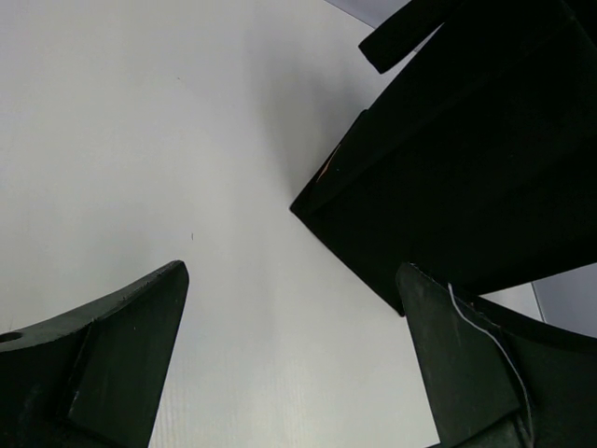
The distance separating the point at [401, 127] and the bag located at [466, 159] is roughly 6.0 cm.
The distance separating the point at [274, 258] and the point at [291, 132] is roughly 17.8 cm.
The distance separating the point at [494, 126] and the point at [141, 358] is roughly 27.6 cm.
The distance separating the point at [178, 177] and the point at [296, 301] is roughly 17.8 cm.
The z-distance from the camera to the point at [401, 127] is 31.0 cm.
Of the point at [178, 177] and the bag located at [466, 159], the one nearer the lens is the bag located at [466, 159].
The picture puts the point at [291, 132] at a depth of 47.6 cm.
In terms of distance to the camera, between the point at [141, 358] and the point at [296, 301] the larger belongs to the point at [296, 301].
